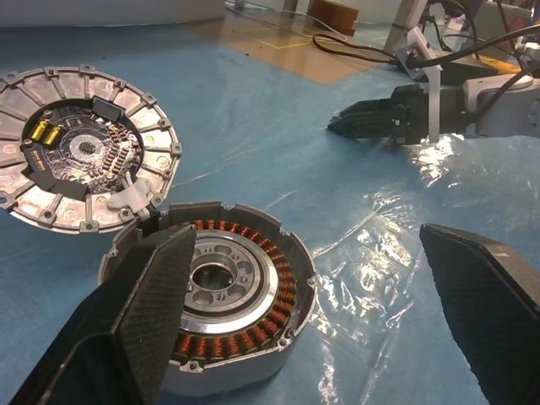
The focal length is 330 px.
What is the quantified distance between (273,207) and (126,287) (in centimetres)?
20.3

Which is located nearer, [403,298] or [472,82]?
[403,298]

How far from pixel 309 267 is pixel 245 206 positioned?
0.05 m

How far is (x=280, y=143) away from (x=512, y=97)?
22.0cm

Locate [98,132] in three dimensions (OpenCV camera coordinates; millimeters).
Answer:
(-94, -38, 181)

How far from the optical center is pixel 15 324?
15.5 cm

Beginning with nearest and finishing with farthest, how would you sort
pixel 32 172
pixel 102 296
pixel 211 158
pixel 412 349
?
pixel 102 296
pixel 32 172
pixel 412 349
pixel 211 158

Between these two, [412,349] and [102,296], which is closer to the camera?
[102,296]

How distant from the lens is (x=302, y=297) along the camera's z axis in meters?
0.16

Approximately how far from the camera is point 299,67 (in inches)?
23.46

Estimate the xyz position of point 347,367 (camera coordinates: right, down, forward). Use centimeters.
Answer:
(3.9, 8.5, 17.2)

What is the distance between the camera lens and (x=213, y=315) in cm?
13.9

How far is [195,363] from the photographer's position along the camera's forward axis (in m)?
0.12

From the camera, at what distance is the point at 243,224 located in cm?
19.0

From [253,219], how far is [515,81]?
0.28 m

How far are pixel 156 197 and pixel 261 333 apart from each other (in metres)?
0.09

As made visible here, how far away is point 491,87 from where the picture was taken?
31.3 centimetres

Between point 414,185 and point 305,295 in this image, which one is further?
point 414,185

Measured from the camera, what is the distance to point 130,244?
0.535 feet

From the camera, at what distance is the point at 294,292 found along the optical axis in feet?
0.52

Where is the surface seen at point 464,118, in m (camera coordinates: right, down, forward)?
(0.195, -0.085, 0.335)

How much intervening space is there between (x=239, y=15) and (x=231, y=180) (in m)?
0.82

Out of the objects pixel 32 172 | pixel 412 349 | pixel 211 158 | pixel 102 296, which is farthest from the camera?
pixel 211 158
